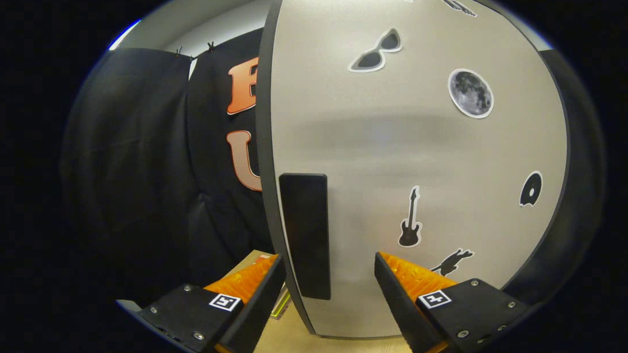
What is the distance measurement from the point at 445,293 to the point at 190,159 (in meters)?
1.089

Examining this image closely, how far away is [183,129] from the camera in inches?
32.56

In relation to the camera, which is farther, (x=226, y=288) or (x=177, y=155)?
(x=177, y=155)

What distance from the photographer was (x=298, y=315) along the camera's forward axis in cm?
40.2

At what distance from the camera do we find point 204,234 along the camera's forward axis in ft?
2.773

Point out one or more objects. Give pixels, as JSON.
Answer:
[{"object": "dark upright handle", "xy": [304, 234]}, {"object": "shoe cabinet door", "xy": [418, 154]}]

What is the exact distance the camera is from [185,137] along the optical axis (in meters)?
0.836

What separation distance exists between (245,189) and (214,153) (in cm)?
27.5

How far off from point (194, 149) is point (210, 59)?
0.634m

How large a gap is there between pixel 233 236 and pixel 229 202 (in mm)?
215

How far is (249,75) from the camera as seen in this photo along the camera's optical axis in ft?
2.301

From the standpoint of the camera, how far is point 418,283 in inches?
3.35

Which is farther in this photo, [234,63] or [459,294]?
[234,63]

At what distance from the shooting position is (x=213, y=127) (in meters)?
0.822

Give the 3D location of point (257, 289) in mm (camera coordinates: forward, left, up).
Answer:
(92, 37, -79)

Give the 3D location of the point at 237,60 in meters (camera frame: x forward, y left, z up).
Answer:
(0.722, 0.407, 0.676)

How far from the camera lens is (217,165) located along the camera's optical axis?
86.0 centimetres

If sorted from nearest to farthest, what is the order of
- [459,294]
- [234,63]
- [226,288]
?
1. [459,294]
2. [226,288]
3. [234,63]
